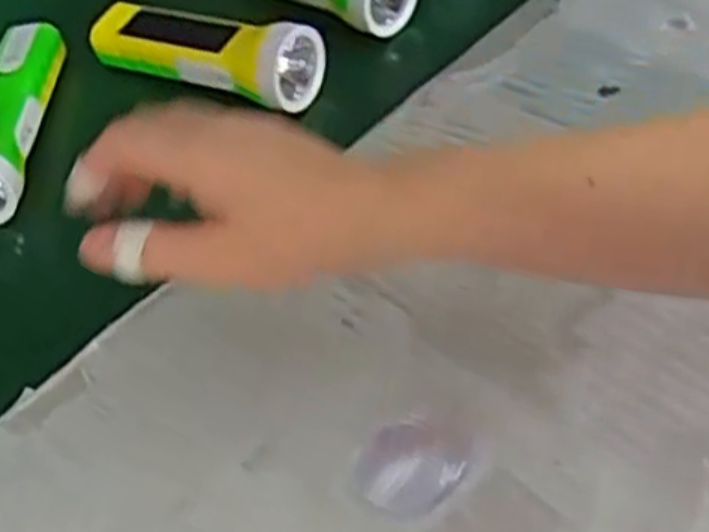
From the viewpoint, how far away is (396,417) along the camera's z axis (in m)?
0.47

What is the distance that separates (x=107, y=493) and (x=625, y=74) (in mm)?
379

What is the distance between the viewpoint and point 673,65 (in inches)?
23.59

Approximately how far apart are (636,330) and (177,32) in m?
0.32

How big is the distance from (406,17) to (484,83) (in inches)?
2.79

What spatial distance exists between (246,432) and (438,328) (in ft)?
0.36

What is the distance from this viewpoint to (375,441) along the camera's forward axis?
46.5cm

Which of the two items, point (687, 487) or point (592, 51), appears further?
point (592, 51)

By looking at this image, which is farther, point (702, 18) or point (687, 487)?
point (702, 18)

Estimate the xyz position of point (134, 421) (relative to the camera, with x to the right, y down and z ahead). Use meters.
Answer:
(-0.107, 0.076, 0.476)

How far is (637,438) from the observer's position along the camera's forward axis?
450 mm

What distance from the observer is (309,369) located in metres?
0.48

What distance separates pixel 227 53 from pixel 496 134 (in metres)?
0.16

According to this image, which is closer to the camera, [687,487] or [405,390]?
[687,487]

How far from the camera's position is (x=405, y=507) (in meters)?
0.44

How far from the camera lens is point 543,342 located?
488 millimetres

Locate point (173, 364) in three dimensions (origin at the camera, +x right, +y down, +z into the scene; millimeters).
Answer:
(-91, 50, 492)

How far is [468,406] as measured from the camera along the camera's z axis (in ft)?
1.55

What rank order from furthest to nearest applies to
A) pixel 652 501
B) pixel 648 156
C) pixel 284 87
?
pixel 284 87, pixel 652 501, pixel 648 156

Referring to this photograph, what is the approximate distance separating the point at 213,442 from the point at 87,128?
249 mm

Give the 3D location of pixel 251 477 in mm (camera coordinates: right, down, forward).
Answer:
(-48, 99, 457)

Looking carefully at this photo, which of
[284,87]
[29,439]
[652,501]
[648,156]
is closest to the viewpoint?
[648,156]

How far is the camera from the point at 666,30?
611 mm
